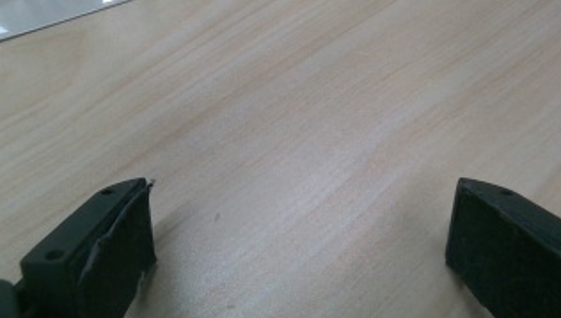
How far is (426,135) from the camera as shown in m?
0.128

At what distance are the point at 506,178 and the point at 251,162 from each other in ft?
0.258

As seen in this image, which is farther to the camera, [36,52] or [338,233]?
[36,52]

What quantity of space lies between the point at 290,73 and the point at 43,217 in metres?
0.091

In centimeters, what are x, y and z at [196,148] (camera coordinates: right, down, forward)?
(-2.7, -0.3, 12.1)

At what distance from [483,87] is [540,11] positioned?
0.053 m

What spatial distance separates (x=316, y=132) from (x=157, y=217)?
0.185ft

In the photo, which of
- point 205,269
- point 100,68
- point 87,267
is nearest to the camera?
point 87,267

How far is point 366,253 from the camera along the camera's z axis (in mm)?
106

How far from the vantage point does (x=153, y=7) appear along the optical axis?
154mm

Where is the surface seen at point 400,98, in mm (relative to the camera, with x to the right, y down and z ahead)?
(41, -21, 135)

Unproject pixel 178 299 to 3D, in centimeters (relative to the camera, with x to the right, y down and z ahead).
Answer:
(-2.6, 3.6, 9.7)

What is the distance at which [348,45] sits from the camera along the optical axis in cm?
14.8

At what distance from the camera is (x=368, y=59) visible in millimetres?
144

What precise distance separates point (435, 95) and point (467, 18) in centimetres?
4.5

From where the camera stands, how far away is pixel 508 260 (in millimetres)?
74

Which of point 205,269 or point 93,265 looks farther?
point 205,269

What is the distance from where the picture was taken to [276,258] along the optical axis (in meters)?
0.104

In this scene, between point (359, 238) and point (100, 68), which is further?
point (100, 68)

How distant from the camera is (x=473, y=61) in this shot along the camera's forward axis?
0.146 metres

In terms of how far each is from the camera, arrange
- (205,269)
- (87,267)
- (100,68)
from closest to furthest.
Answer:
(87,267), (205,269), (100,68)

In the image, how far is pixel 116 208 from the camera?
0.073 metres

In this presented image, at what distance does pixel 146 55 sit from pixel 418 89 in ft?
0.321
